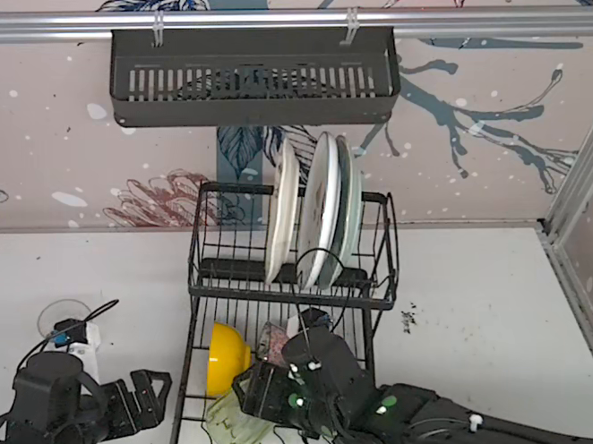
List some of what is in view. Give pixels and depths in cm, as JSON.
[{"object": "pale green plate", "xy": [350, 182], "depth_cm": 75.4}, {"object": "cream white plate", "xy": [283, 210], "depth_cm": 75.8}]
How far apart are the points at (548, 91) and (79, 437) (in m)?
0.915
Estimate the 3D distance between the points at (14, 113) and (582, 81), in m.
0.925
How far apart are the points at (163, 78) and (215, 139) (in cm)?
20.0
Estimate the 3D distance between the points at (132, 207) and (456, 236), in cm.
61.6
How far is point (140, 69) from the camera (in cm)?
96.5
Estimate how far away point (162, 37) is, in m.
0.932
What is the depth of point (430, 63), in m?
1.029
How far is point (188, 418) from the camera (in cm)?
95.5
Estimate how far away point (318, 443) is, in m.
0.940
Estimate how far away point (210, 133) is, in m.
1.124
